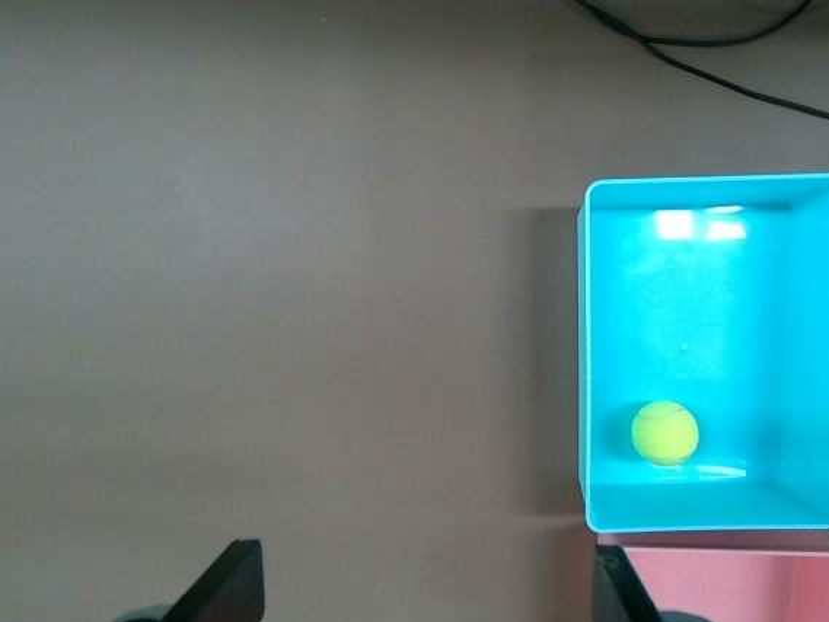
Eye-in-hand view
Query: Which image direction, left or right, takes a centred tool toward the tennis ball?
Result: Right.
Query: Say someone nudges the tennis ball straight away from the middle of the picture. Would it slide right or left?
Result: Right.
